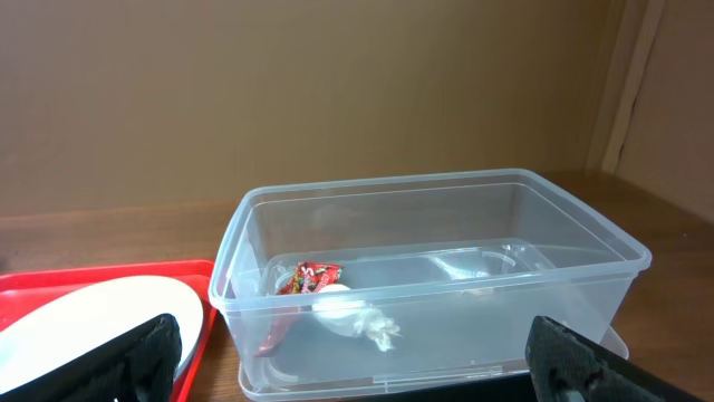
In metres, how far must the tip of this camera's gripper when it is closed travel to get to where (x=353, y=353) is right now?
0.183

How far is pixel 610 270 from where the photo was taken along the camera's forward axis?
0.244 metres

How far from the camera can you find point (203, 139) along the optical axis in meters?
0.567

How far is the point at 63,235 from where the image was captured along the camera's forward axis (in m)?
0.524

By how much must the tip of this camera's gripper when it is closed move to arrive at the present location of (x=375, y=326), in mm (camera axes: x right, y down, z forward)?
(15, 52, 154)

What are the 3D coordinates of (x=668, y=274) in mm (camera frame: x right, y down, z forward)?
(349, 83, 397)

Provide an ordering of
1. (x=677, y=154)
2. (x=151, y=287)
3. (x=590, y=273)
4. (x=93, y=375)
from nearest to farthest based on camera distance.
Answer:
(x=93, y=375) < (x=590, y=273) < (x=151, y=287) < (x=677, y=154)

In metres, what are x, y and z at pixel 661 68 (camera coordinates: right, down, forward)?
(0.479, -0.204, 0.558)

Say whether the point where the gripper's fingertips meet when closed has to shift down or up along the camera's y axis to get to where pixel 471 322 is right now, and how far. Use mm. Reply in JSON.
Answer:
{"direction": "down", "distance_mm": 52}

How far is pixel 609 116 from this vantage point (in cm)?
63.1

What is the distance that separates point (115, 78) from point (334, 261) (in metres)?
0.413

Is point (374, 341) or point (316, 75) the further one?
point (316, 75)

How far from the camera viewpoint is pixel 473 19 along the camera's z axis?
0.537m

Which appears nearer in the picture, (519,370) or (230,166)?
(519,370)

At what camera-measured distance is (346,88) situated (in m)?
0.559

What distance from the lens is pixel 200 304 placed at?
343 mm

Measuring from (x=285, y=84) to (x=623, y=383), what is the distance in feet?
1.791

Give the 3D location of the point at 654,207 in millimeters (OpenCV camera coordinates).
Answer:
(453, 11, 539)

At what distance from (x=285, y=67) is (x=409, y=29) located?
0.634 feet

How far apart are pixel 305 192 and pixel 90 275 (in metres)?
0.272

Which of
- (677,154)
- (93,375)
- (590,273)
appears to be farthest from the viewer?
(677,154)

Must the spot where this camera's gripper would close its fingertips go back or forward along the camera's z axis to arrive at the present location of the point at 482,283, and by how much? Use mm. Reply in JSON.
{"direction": "forward", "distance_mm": 142}

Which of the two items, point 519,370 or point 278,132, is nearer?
point 519,370

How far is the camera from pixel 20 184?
0.564 m

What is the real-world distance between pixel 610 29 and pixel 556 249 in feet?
1.417

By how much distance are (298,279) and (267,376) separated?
0.120m

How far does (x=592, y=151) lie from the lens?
65.7 cm
